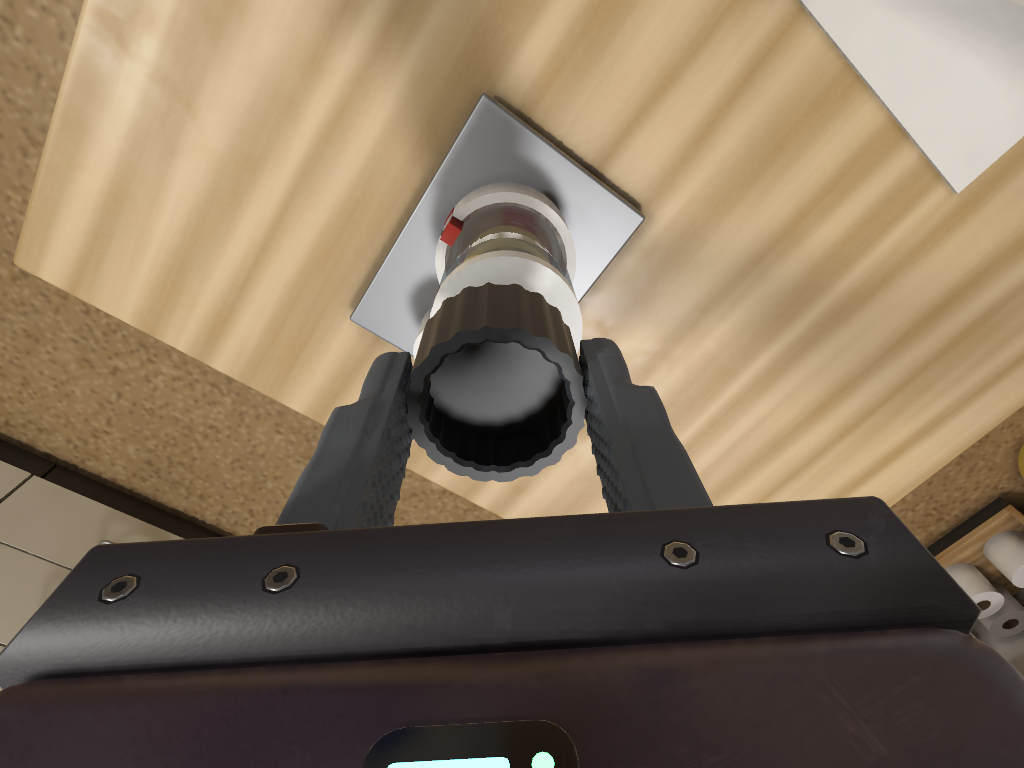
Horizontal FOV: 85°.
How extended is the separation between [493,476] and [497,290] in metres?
0.052

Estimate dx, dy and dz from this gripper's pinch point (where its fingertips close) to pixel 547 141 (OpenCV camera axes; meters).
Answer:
(0.023, -0.125, 0.128)

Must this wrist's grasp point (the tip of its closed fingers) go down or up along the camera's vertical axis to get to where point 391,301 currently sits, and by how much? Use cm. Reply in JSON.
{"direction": "up", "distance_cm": 4.7}

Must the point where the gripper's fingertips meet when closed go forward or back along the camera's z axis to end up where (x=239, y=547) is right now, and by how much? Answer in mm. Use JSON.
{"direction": "back", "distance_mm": 88}

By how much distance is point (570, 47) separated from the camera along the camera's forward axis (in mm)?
281

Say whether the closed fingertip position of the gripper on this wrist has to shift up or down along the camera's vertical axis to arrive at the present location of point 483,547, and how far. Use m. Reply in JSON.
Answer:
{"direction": "down", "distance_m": 0.024}

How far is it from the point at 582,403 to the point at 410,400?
0.045m

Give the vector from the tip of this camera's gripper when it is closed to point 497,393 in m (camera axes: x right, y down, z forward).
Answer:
(0.000, 0.005, -0.005)

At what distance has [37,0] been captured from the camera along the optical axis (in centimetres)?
94.3

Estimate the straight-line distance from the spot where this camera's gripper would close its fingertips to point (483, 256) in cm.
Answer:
6.0

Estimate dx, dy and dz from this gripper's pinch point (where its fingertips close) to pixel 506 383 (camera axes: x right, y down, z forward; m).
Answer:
(0.003, 0.002, -0.007)

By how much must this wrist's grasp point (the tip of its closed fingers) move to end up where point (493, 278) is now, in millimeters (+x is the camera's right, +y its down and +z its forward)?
(-3, -36, 40)

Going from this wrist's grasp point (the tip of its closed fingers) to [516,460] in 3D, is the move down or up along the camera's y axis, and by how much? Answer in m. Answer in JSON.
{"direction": "down", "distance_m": 0.024}

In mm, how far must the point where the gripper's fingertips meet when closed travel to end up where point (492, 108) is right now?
182

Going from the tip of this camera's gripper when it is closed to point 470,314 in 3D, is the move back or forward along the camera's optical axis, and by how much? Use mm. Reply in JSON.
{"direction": "back", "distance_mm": 21}

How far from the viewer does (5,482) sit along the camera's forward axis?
1244 millimetres

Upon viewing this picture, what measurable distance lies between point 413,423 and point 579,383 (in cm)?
4.5

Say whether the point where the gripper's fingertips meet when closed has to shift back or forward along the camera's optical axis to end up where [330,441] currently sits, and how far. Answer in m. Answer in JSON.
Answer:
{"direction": "back", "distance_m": 0.044}

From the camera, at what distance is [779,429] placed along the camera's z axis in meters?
0.394

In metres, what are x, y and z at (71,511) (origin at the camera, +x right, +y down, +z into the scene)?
(-1.017, 0.294, 1.281)
